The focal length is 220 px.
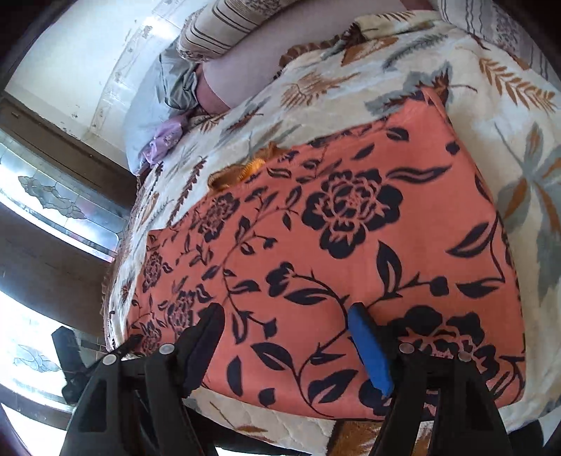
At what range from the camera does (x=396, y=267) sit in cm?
11.2

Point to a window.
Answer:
(52,196)

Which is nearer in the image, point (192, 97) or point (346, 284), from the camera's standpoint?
point (346, 284)

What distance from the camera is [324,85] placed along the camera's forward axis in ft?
0.982

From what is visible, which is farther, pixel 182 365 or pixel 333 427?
pixel 333 427

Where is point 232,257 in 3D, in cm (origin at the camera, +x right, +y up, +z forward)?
(-5.0, -1.0, 20.3)

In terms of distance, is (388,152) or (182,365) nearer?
(182,365)

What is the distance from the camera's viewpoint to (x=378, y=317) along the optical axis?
0.351ft

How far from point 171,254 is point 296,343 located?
0.253 metres

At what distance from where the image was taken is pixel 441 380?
2.17 inches

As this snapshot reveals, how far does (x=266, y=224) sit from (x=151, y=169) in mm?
843

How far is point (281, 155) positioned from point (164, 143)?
593mm

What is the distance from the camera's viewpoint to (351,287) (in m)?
0.126

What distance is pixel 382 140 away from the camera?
0.158m

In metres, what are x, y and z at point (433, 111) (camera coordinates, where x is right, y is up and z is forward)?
(0.120, 0.109, 0.116)

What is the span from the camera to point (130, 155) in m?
0.791

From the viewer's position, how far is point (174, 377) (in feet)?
0.204

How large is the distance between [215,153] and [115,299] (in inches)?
21.11

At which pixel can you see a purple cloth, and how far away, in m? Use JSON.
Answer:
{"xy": [164, 137], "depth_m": 0.591}
